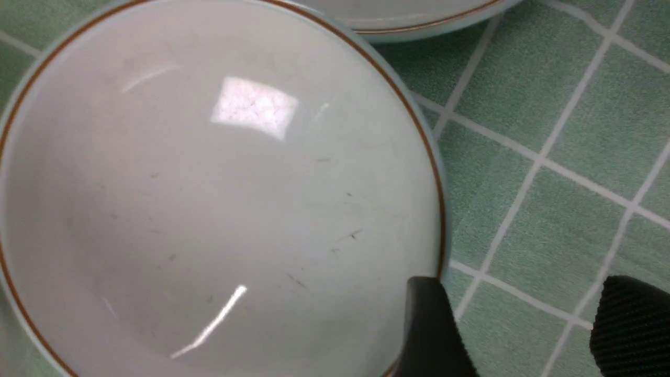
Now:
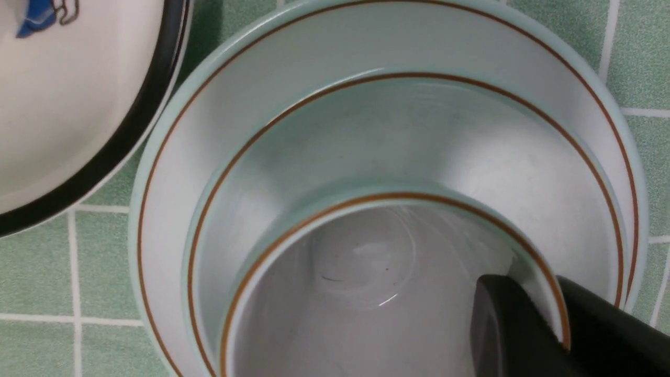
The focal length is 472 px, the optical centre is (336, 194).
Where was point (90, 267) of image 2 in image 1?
out of view
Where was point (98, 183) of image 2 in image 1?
out of view
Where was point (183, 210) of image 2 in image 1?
out of view
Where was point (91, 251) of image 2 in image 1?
out of view
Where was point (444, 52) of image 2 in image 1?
out of view
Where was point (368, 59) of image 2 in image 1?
out of view
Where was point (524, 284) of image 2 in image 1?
on the gripper
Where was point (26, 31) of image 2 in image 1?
out of view
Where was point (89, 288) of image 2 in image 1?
out of view
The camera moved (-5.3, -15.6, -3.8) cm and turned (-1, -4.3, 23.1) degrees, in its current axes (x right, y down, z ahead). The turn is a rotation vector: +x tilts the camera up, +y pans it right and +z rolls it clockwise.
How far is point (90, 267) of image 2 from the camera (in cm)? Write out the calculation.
Same point in image 1: out of view, so can't triangulate
Depth: about 18.9 cm
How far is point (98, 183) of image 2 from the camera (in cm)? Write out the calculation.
Same point in image 1: out of view, so can't triangulate
Depth: about 15.6 cm
